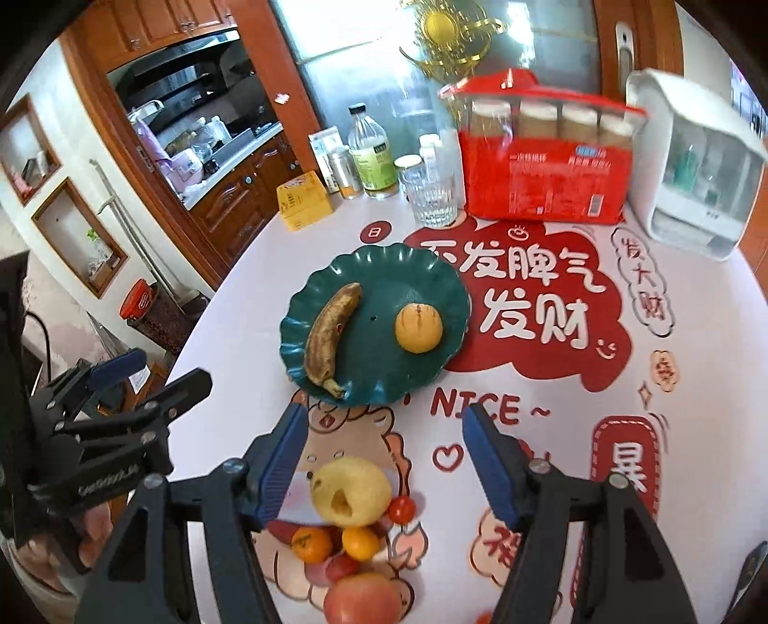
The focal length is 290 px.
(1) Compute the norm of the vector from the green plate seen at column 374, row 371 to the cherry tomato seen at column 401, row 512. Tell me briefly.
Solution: About 6.2 inches apart.
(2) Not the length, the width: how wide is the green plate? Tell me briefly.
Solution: Roughly 9.4 inches.
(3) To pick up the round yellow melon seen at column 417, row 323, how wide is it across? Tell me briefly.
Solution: The round yellow melon seen at column 417, row 323: about 2.0 inches.
